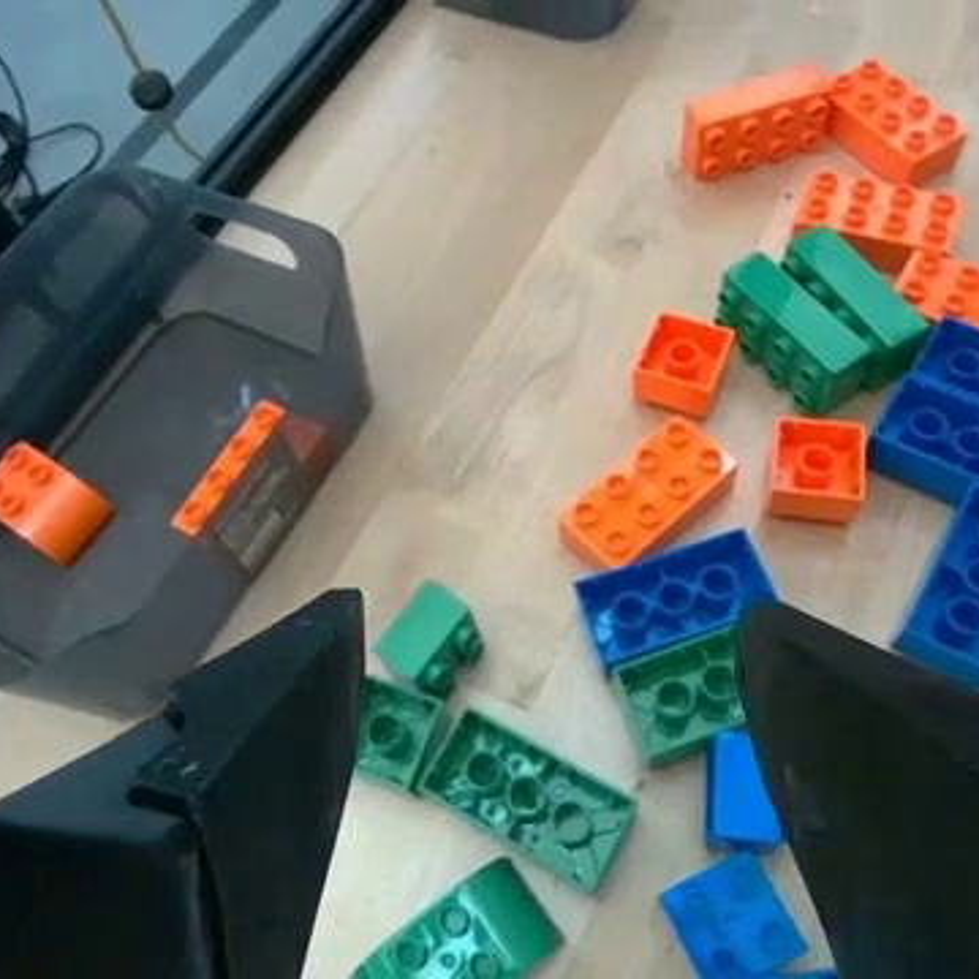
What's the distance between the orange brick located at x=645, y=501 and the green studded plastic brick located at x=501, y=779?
Going straight from the orange brick located at x=645, y=501 to the green studded plastic brick located at x=501, y=779 covers 11.3 centimetres.
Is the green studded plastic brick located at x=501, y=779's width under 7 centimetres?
Yes
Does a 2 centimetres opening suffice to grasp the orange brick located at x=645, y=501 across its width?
No
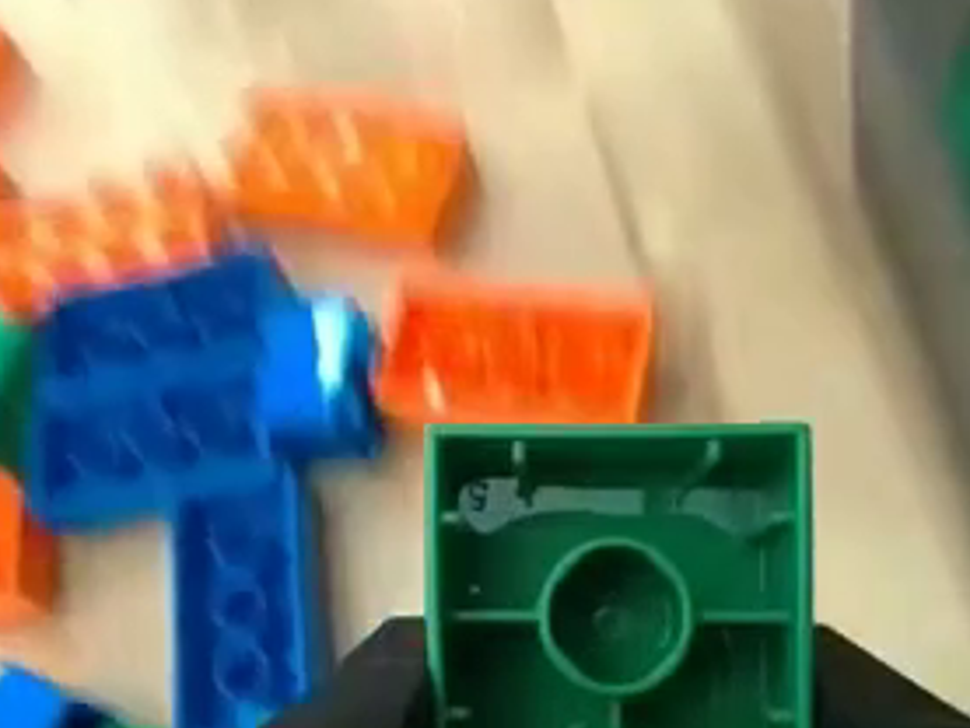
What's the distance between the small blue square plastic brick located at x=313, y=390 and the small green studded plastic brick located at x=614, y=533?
Going straight from the small blue square plastic brick located at x=313, y=390 to the small green studded plastic brick located at x=614, y=533 covers 18.1 centimetres.
